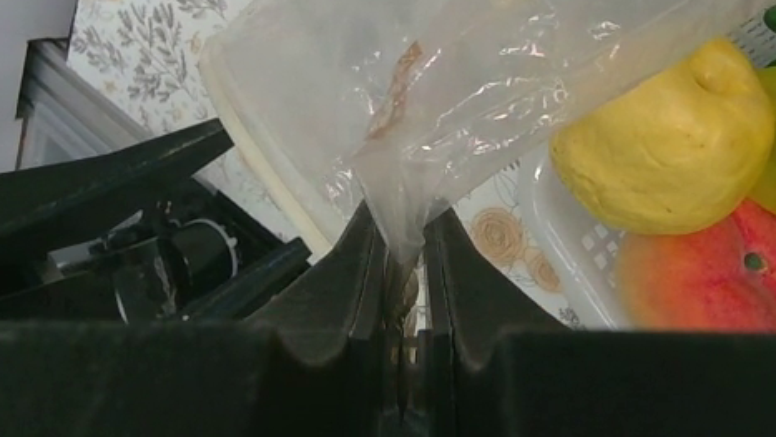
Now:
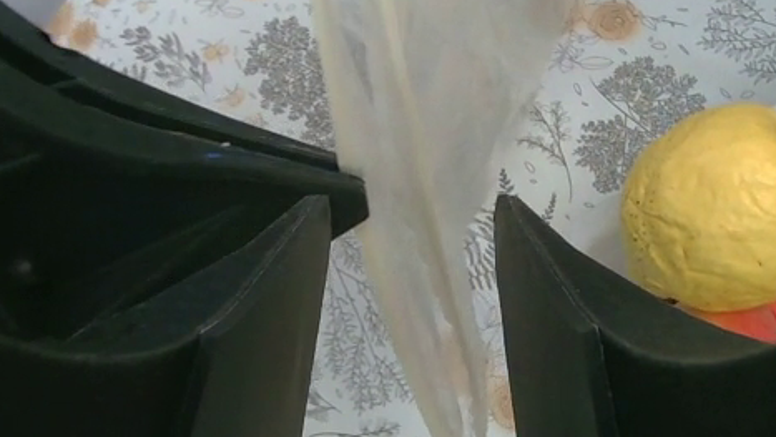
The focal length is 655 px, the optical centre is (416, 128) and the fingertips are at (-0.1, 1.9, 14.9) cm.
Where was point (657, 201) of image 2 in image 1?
[567, 155]
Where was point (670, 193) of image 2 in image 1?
[575, 149]
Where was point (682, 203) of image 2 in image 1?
[585, 158]
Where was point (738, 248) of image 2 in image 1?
[644, 199]
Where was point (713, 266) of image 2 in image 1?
[626, 213]
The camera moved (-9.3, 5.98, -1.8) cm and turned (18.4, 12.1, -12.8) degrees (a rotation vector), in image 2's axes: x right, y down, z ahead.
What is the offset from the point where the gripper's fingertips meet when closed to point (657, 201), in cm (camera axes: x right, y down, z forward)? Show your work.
In image 1: (567, 155)
Lens distortion: small
Corrected for the turn = (567, 155) rotated by (-18.4, -12.1, 12.8) degrees = (397, 391)
Shift in x = 397 - 657 = -260 px
Pixels from centre = 397 - 416 = -19 px
Depth = (focal length × move right - pixels from centre × move ahead) / shift = (655 × (-9.3) - (-19) × (-1.8)) / (-260) = (-6091.5 - 34.2) / (-260) = -6125.7 / (-260) = 23.6 cm
Right of the camera = (x - centre x) × depth / focal length = (657 - 416) × 23.6 / 655 = 8.7 cm
Down from the camera = (y - centre y) × depth / focal length = (201 - 128) × 23.6 / 655 = 2.6 cm
Offset = (right, down, depth) - fingertips = (8.7, 2.6, 23.6) - (-0.1, 1.9, 14.9) = (8.8, 0.7, 8.7) cm
Between the fingers? no
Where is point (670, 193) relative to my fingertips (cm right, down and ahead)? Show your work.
In image 1: (575, 149)
Lens distortion: small
Corrected for the turn = (575, 149) rotated by (-18.4, -12.1, 12.8) degrees = (406, 386)
Shift in x = 406 - 670 = -264 px
Pixels from centre = 406 - 416 = -10 px
Depth = (focal length × move right - pixels from centre × move ahead) / shift = (655 × (-9.3) - (-10) × (-1.8)) / (-264) = (-6091.5 - 18) / (-264) = -6109.5 / (-264) = 23.1 cm
Right of the camera = (x - centre x) × depth / focal length = (670 - 416) × 23.1 / 655 = 9.0 cm
Down from the camera = (y - centre y) × depth / focal length = (193 - 128) × 23.1 / 655 = 2.3 cm
Offset = (right, down, depth) - fingertips = (9.0, 2.3, 23.1) - (-0.1, 1.9, 14.9) = (9.1, 0.4, 8.2) cm
Between the fingers? no
